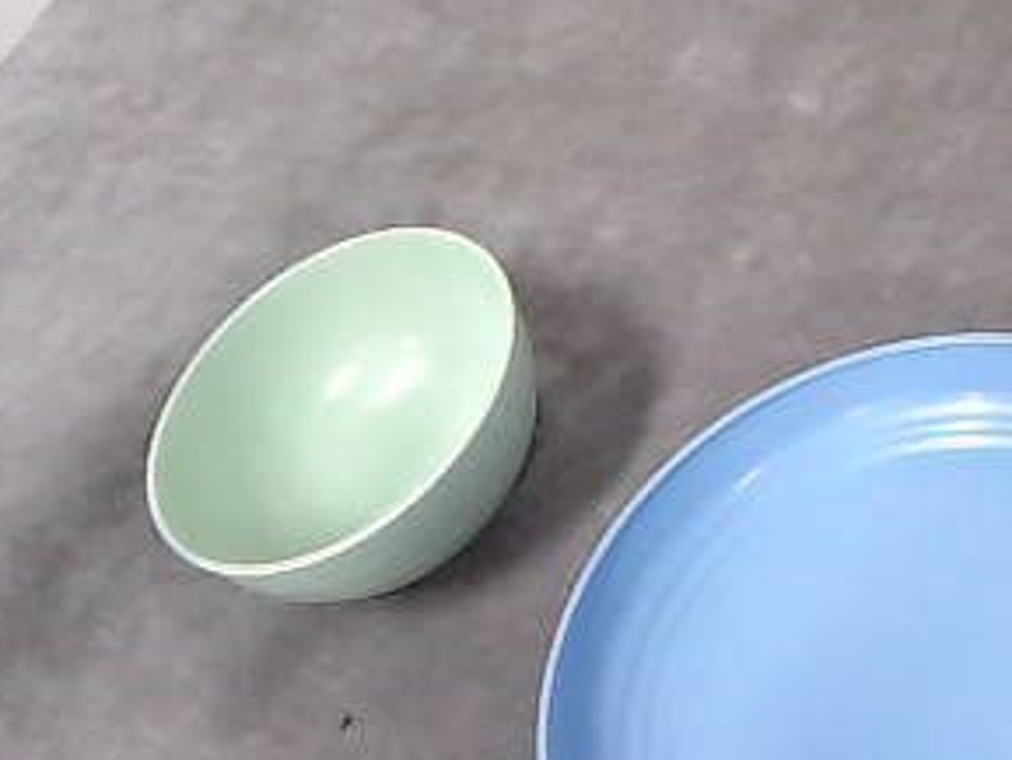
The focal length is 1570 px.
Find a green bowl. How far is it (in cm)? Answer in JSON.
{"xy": [337, 439], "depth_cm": 55.8}
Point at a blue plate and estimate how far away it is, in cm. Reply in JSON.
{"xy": [915, 667], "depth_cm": 40.6}
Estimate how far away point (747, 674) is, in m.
0.425
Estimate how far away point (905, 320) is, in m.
0.480
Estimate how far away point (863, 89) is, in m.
0.546
